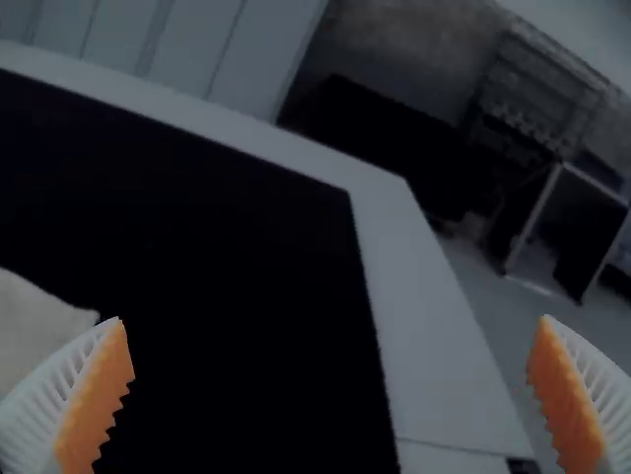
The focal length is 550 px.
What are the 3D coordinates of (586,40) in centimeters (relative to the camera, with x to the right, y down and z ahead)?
(200.5, -156.9, 339.5)

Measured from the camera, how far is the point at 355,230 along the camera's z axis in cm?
79.9

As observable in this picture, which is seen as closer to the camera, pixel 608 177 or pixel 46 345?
pixel 46 345

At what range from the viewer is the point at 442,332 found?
26.36 inches

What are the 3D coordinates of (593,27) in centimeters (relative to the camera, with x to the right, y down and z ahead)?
(206.8, -168.2, 333.7)

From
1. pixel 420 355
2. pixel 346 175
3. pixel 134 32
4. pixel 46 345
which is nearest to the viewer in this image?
pixel 46 345

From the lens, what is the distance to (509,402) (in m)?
0.594

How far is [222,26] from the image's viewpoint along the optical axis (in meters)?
3.087

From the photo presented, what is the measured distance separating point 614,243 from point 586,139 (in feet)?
3.500

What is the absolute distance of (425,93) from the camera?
12.262ft

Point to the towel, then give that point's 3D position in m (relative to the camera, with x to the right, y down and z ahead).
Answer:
[35, 326], at (-0.218, 0.060, 0.355)

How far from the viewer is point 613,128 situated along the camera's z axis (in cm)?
374.5

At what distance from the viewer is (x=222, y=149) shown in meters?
0.857

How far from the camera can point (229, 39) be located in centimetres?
313.8

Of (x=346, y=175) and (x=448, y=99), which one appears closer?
(x=346, y=175)

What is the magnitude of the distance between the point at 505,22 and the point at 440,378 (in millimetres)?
3556

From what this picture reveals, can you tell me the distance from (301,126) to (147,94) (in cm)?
290.6

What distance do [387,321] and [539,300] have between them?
2.911 metres
